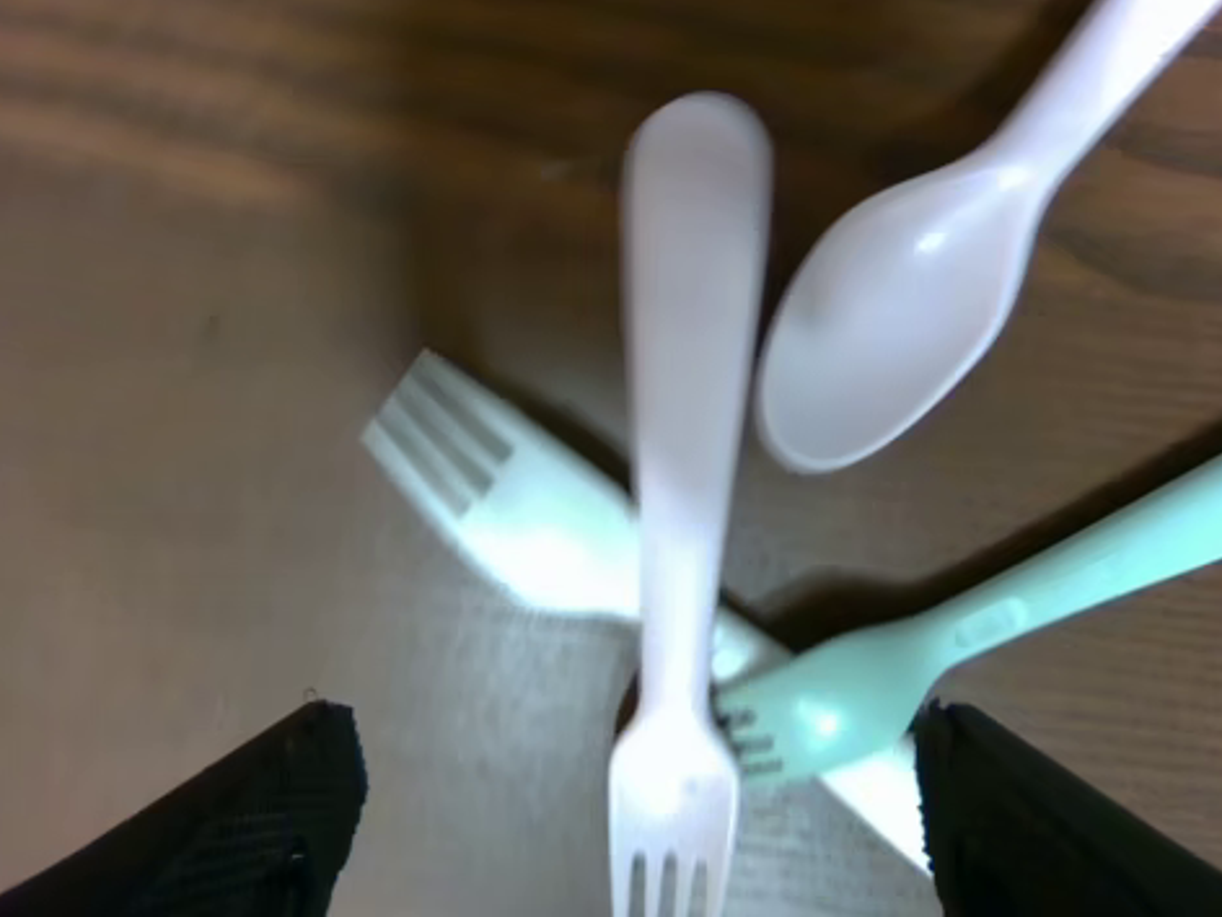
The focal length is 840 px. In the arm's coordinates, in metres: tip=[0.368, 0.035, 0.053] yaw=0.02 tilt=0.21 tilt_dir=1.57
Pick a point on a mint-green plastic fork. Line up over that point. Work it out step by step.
Mint-green plastic fork: at (816, 713)
Spot straight below the gripper: (620, 568)
Offset right in the image ~ 0.035 m
Offset up in the image ~ -0.026 m
Image right, in the arm's axes = (cos(yaw), sin(yaw)) = (cos(0.02), sin(0.02)) = (1.000, 0.020)
Image up, in the arm's axes = (-sin(yaw), cos(yaw)) = (-0.020, 1.000)
Move = offset right * image right + offset up * image up = 0.035 * (1.000, 0.020) + (-0.026) * (-0.020, 1.000) = (0.036, -0.025) m
Goal = tip + move = (0.368, 0.035) + (0.036, -0.025) = (0.404, 0.010) m
Length of the move = sqrt(0.036**2 + (-0.025)**2) = 0.044 m
Lined up before moving (within 0.02 m)? 0.044 >= 0.02, so no
